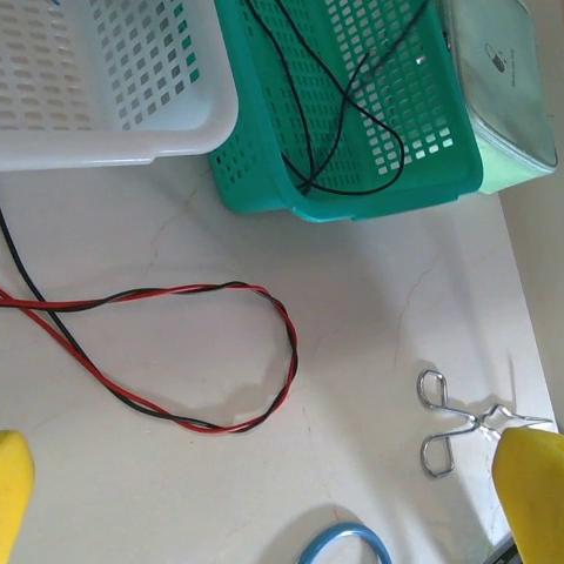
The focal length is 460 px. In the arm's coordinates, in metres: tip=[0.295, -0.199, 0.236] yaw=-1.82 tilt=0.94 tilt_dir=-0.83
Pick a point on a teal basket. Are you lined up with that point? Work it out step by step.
Teal basket: at (414, 94)
Going straight down, the gripper lands at: (33, 432)
Error right in the image ≈ 0.291 m
Error up in the image ≈ 0.308 m
Image right, in the arm's axes = (cos(yaw), sin(yaw)) = (cos(-1.82), sin(-1.82)) = (-0.247, -0.969)
Image up, in the arm's axes = (-sin(yaw), cos(yaw)) = (0.969, -0.247)
Move = error right · image right + error up · image up = 0.291 · (-0.247, -0.969) + 0.308 · (0.969, -0.247) = (0.227, -0.358) m
Goal = tip + move = (0.295, -0.199) + (0.227, -0.358) = (0.522, -0.557) m
Distance to move = √(0.227² + (-0.358)²) = 0.424 m
Lined up (within 0.02 m)? 0.424 ≥ 0.02, so no
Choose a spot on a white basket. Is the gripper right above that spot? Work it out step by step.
White basket: at (78, 82)
Going straight down, the gripper lands at: (33, 432)
Error right in the image ≈ -0.002 m
Error up in the image ≈ 0.230 m
Image right, in the arm's axes = (cos(yaw), sin(yaw)) = (cos(-1.82), sin(-1.82)) = (-0.247, -0.969)
Image up, in the arm's axes = (-sin(yaw), cos(yaw)) = (0.969, -0.247)
Move = error right · image right + error up · image up = -0.002 · (-0.247, -0.969) + 0.230 · (0.969, -0.247) = (0.223, -0.055) m
Goal = tip + move = (0.295, -0.199) + (0.223, -0.055) = (0.518, -0.254) m
Distance to move = √(0.223² + (-0.055)²) = 0.230 m
Lined up (within 0.02 m)? 0.230 ≥ 0.02, so no
